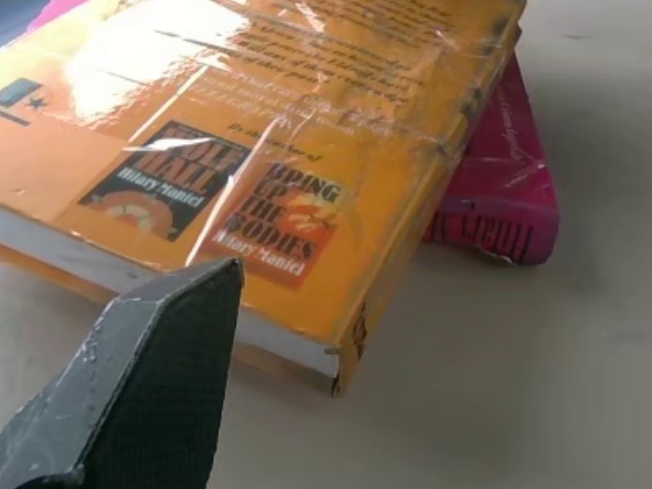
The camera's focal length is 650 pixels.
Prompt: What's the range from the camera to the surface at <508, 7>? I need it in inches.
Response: approx. 10.6 in

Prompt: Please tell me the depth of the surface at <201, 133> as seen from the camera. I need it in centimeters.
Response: approx. 19.3 cm

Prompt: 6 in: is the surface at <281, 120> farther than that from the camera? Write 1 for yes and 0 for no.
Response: 1

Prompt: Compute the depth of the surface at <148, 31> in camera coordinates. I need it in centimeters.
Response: approx. 22.4 cm

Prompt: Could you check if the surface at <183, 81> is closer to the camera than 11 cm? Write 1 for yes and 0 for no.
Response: 0

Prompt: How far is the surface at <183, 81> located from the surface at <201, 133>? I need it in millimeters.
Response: approx. 26 mm

